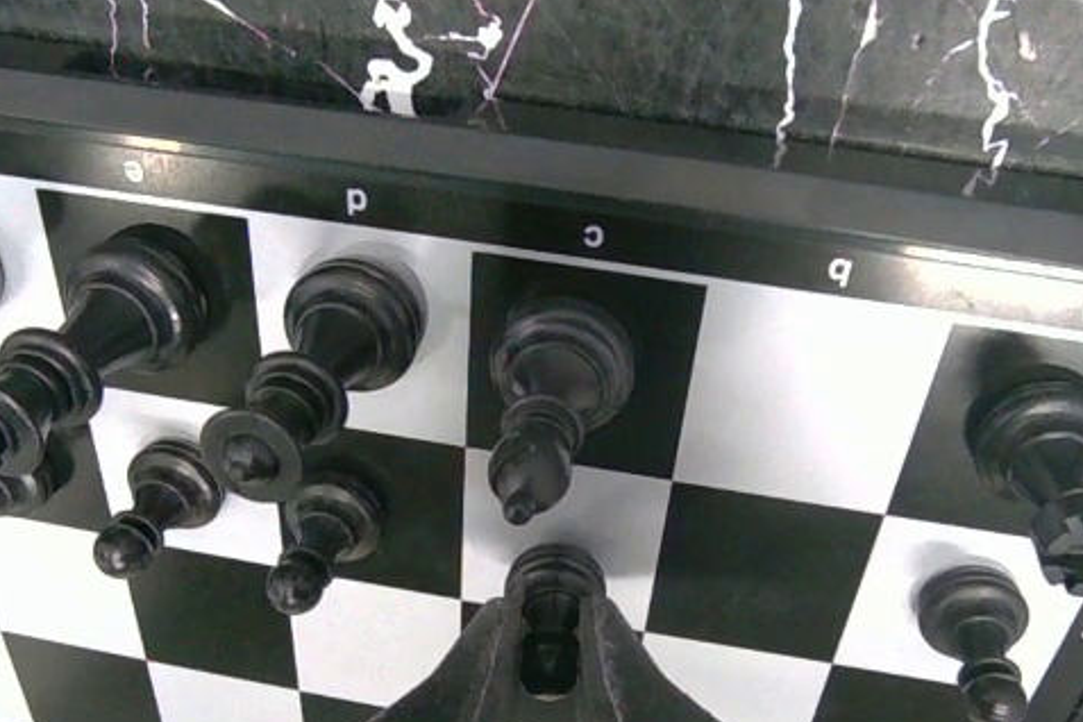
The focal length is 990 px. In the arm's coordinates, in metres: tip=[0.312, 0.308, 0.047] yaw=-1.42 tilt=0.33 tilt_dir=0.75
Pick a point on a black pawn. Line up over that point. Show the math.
Black pawn: pixel (555, 586)
Going straight down, the gripper lands at: (562, 579)
Gap right in the picture ≈ -0.001 m
Gap up in the picture ≈ 0.003 m
Picture right, in the arm's axes = (cos(yaw), sin(yaw)) = (cos(-1.42), sin(-1.42)) = (0.150, -0.989)
Picture up, in the arm's axes = (-sin(yaw), cos(yaw)) = (0.989, 0.150)
Move = gap right × picture right + gap up × picture up = -0.001 × (0.150, -0.989) + 0.003 × (0.989, 0.150) = (0.003, 0.001) m
Target = tip + move = (0.312, 0.308) + (0.003, 0.001) = (0.315, 0.309) m
Length of the move = √(0.003² + 0.001²) = 0.003 m
Already lined up (within 0.02 m)? 0.003 < 0.02, so yes
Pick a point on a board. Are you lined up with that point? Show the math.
Board: pixel (505, 171)
Going straight down, the gripper lands at: (562, 579)
Gap right in the picture ≈ -0.008 m
Gap up in the picture ≈ 0.064 m
Picture right, in the arm's axes = (cos(yaw), sin(yaw)) = (cos(-1.42), sin(-1.42)) = (0.150, -0.989)
Picture up, in the arm's axes = (-sin(yaw), cos(yaw)) = (0.989, 0.150)
Move = gap right × picture right + gap up × picture up = -0.008 × (0.150, -0.989) + 0.064 × (0.989, 0.150) = (0.062, 0.018) m
Target = tip + move = (0.312, 0.308) + (0.062, 0.018) = (0.374, 0.326) m
Length of the move = √(0.062² + 0.018²) = 0.065 m
Lined up (within 0.02 m)? 0.065 ≥ 0.02, so no
